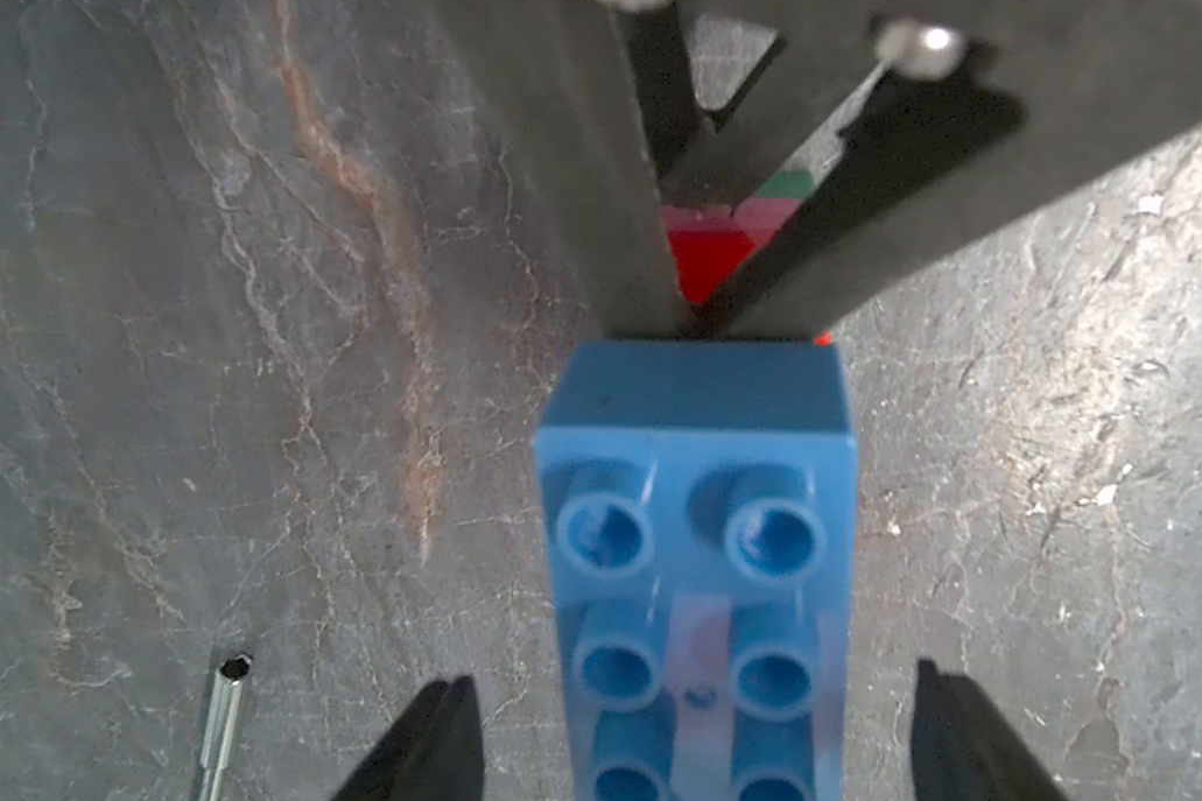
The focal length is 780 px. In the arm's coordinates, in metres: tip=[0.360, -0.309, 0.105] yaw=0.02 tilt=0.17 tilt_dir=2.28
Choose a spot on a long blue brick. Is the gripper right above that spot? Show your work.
Long blue brick: pixel (697, 581)
Where the gripper would land: (683, 735)
Offset right in the image ≈ 0.002 m
Offset up in the image ≈ 0.025 m
Image right, in the arm's axes = (cos(yaw), sin(yaw)) = (cos(0.02), sin(0.02)) = (1.000, 0.020)
Image up, in the arm's axes = (-sin(yaw), cos(yaw)) = (-0.020, 1.000)
Move = offset right · image right + offset up · image up = 0.002 · (1.000, 0.020) + 0.025 · (-0.020, 1.000) = (0.002, 0.025) m
Goal = tip + move = (0.360, -0.309) + (0.002, 0.025) = (0.362, -0.284) m
Length of the move = √(0.002² + 0.025²) = 0.025 m
Lined up (within 0.02 m)? 0.025 ≥ 0.02, so no
